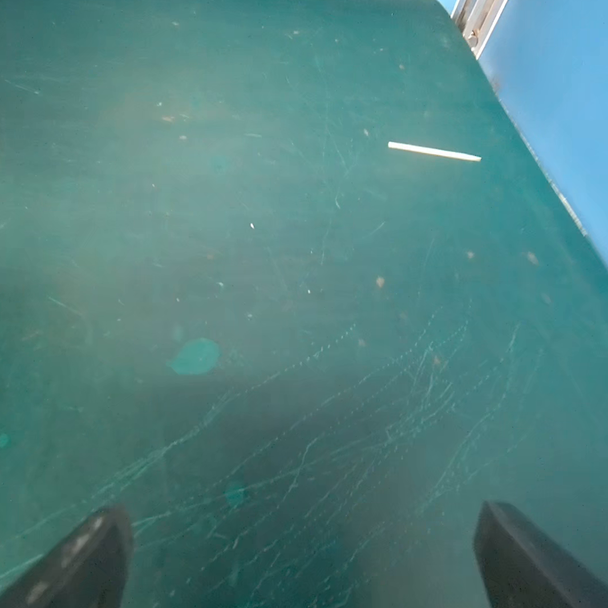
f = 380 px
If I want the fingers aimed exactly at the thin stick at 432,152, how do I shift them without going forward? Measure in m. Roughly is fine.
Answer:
For a straight-on approach to the thin stick at 432,152, shift the end effector 0.09 m right and 0.07 m up.
